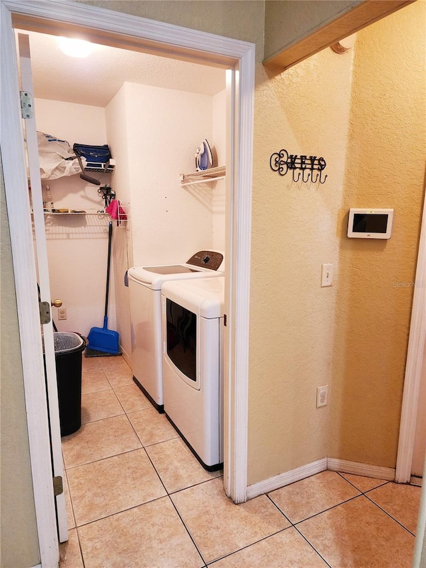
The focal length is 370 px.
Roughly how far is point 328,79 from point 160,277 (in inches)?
60.2

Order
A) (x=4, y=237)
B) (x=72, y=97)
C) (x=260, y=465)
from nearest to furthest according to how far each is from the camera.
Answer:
1. (x=4, y=237)
2. (x=260, y=465)
3. (x=72, y=97)

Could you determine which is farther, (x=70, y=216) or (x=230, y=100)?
(x=70, y=216)

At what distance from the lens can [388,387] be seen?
1905 mm

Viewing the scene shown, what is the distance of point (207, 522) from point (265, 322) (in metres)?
0.97

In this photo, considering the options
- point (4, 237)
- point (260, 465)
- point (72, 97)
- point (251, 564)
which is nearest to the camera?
point (4, 237)

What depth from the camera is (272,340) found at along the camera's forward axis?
5.87ft

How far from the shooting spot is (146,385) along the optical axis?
114 inches

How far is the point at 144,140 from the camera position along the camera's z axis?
2.98m

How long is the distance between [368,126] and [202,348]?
1.37 m

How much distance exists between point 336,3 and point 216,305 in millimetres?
1319

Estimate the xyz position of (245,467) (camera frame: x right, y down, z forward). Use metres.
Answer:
(0.16, 0.90, 1.81)

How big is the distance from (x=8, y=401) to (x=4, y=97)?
1014 mm

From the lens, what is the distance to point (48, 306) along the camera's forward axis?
1410 millimetres

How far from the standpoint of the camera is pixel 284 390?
1.87 metres

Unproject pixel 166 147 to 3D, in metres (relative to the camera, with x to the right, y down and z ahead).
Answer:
(-0.39, -1.15, 3.09)

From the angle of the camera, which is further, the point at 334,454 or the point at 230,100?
the point at 334,454

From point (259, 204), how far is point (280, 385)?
904 millimetres

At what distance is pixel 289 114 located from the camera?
1.62m

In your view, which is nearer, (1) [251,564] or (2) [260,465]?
(1) [251,564]

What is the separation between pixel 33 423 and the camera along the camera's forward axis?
135 cm

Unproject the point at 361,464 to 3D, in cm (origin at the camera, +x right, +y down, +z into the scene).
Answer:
(81, 99, 202)

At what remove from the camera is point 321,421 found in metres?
2.02
